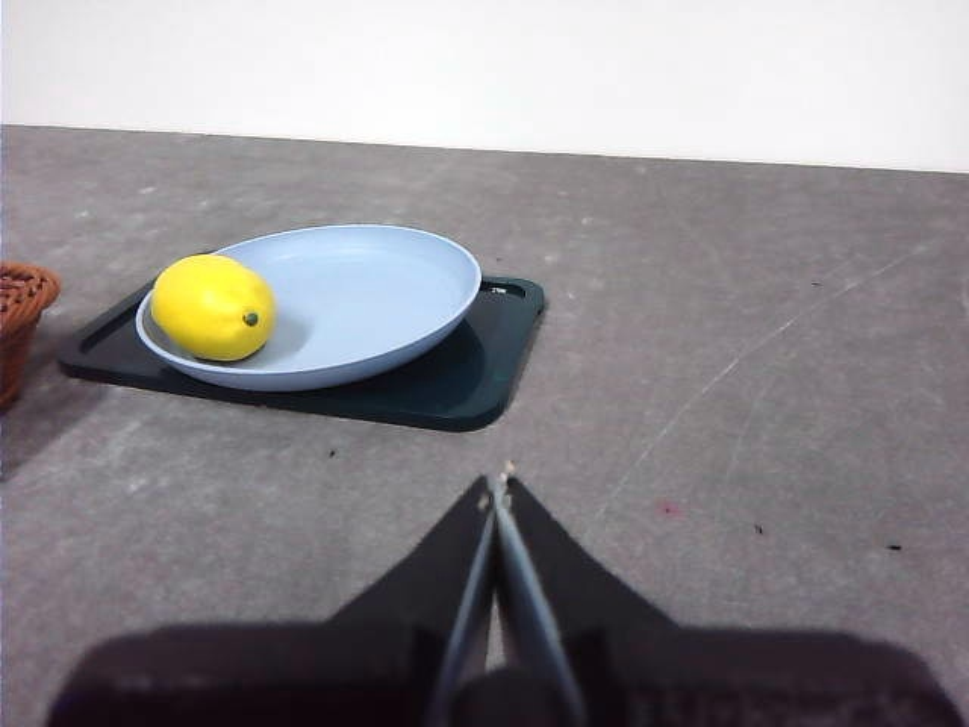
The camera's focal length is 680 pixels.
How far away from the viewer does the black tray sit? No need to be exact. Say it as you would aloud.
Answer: three hundred sixty-six millimetres
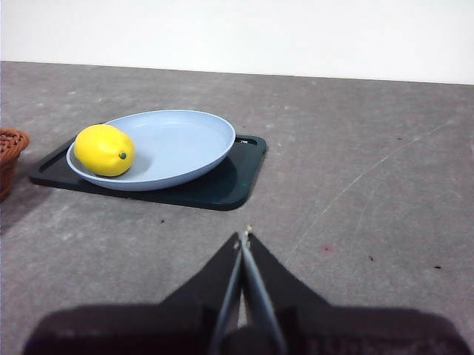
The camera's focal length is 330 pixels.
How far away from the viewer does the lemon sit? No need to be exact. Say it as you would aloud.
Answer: three hundred fifty-three millimetres
